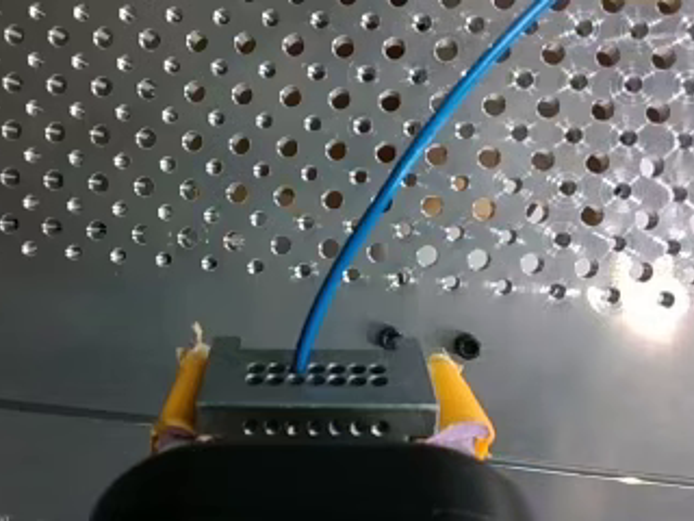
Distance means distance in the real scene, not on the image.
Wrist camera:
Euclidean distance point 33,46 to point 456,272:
20.1 centimetres.
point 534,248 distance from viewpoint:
26.1 centimetres.
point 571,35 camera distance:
25.7 centimetres.
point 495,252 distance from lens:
26.2 centimetres.
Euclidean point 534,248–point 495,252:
1.5 centimetres.
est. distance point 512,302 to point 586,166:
6.2 centimetres.
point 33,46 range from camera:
27.3 centimetres.
